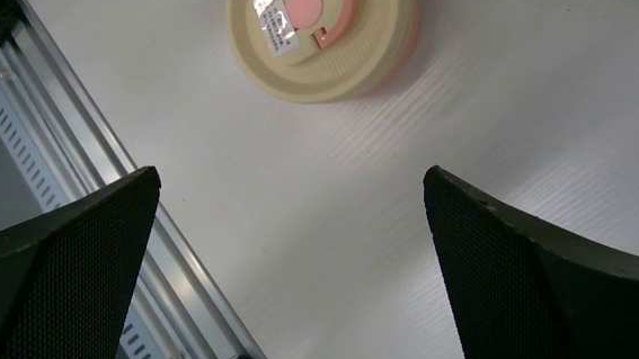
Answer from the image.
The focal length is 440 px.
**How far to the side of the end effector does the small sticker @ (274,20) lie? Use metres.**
Roughly 0.011 metres left for the small sticker @ (274,20).

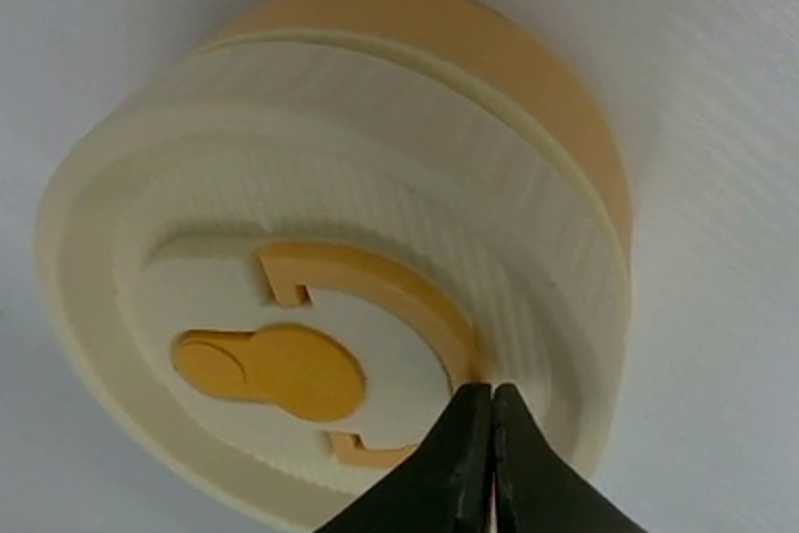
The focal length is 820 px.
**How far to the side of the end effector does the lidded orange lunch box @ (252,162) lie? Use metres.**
Roughly 0.038 metres left for the lidded orange lunch box @ (252,162).

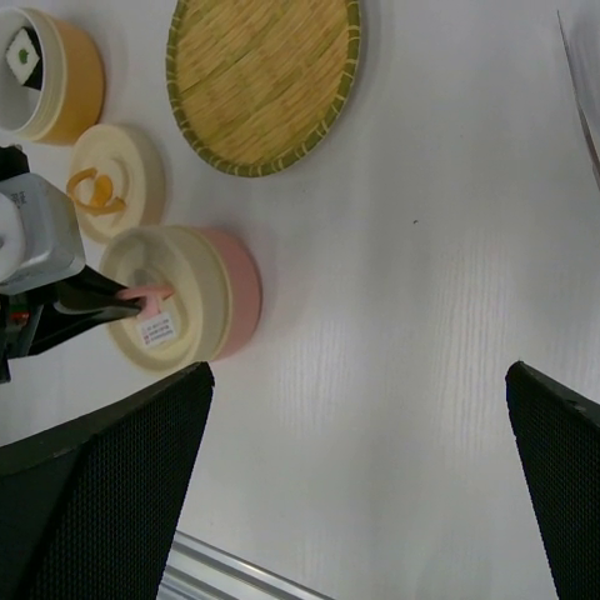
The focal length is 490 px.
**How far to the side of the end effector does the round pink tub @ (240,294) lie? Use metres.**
Roughly 0.095 metres left for the round pink tub @ (240,294).

